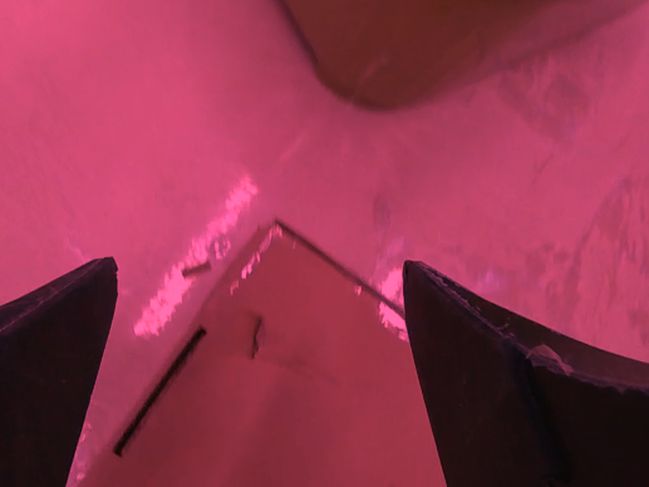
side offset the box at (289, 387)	right by 0.010 metres
